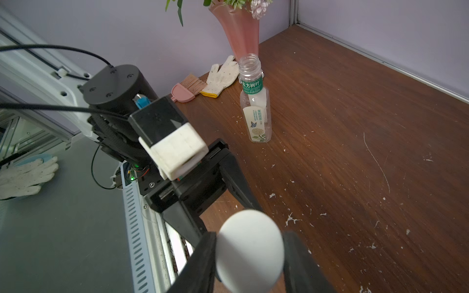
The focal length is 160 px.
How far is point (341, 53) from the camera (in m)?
0.591
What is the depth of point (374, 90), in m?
0.476
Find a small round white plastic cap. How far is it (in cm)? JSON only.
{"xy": [250, 253], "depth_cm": 8.1}
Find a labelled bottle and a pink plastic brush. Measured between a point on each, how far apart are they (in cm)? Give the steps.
Labelled bottle: pixel (254, 101), depth ≈ 33.2 cm
Pink plastic brush: pixel (184, 90), depth ≈ 61.1 cm
Difference in the image plane ≈ 26.5 cm
Depth difference = 61.1 − 33.2 = 27.9 cm
Total distance = √(difference in the image plane² + depth difference²) = √(26.5² + 27.9²) = 38.5 cm
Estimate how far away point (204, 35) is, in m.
0.591
